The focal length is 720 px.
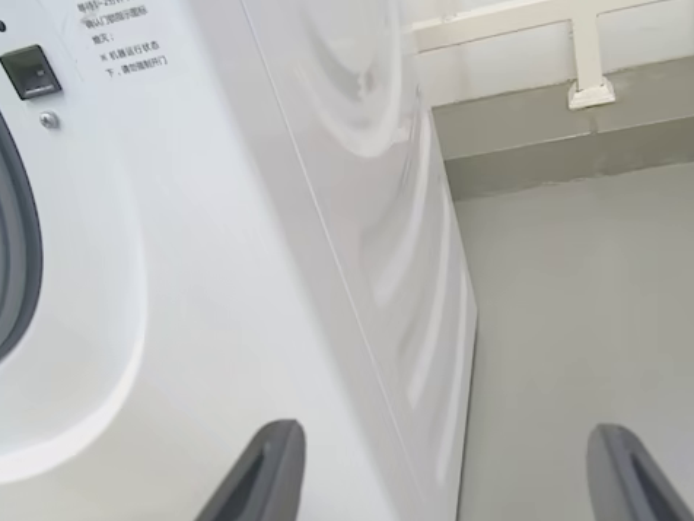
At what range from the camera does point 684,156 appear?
1.014m

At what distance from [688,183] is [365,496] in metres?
0.744

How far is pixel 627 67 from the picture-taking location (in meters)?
1.182

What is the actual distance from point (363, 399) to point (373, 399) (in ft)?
0.058

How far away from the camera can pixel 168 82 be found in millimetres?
322

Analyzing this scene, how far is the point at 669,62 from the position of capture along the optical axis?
1164mm

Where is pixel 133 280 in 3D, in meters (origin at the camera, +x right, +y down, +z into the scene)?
(-0.111, 0.012, 0.393)

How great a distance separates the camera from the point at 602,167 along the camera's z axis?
104.8 cm

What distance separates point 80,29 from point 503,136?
2.818ft

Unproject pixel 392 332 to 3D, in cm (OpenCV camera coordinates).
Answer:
(3.3, 5.0, 49.8)

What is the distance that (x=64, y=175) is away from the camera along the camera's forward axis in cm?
38.2

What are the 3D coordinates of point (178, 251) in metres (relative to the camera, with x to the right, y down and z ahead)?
(-0.082, -0.004, 0.368)

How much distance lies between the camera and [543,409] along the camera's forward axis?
68.8 centimetres

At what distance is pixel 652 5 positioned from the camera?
1123mm

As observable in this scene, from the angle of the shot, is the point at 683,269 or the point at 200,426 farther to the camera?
the point at 683,269

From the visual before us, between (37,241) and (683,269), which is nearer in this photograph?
(37,241)

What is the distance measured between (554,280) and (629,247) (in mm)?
108

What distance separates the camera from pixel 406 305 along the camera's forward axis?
538mm

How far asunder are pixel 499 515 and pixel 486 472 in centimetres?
5.5

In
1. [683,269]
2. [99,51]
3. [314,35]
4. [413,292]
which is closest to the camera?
[99,51]

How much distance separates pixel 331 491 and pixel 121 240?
19.6cm

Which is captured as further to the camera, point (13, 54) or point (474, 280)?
point (474, 280)

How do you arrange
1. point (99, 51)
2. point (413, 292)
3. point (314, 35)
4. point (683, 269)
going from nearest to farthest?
point (99, 51) → point (314, 35) → point (413, 292) → point (683, 269)
